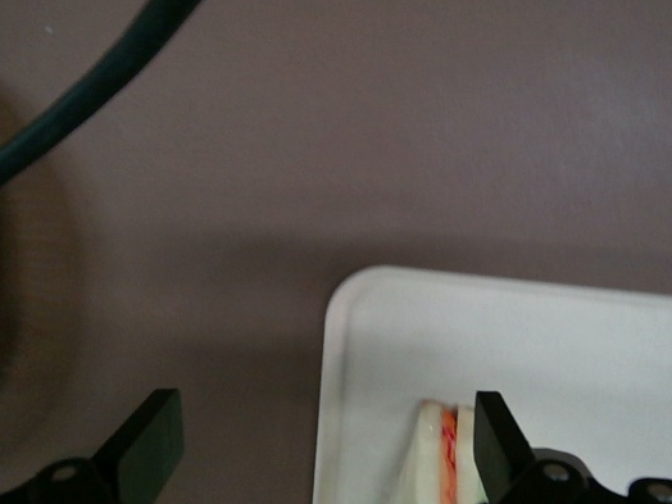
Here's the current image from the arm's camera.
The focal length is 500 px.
How far off is the sandwich from whoever took this picture? Roughly is fine. Spell it out.
Eleven inches
Estimate, in the real 3D scene, the distance from point 408,413 to the cream tray seen at 572,348. Roughly is fine. Spell it out.
Four inches
Give the depth of point 217,375 relative to the camera. Roughly is fine. Spell it out.
Twelve inches
nearer the camera? point 576,470 or point 453,116
Point 576,470
